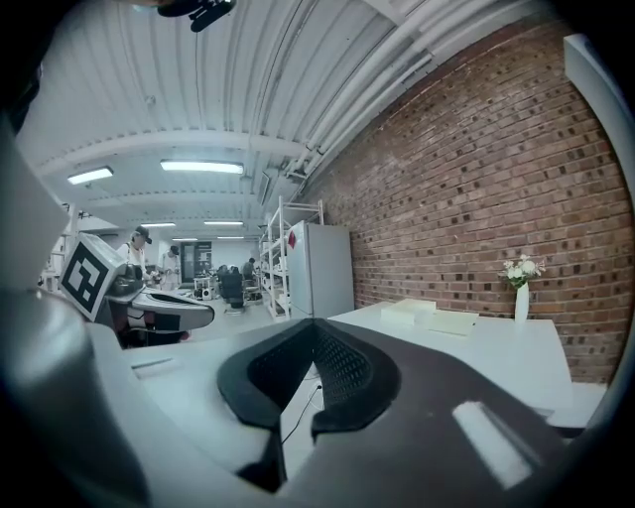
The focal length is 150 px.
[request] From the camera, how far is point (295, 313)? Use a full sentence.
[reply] The depth of point (295, 313) is 1.57 m.
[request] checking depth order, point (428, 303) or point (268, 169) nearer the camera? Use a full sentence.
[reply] Of point (428, 303) and point (268, 169), the lower depth value goes to point (428, 303).
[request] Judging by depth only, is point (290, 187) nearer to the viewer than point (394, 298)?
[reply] no
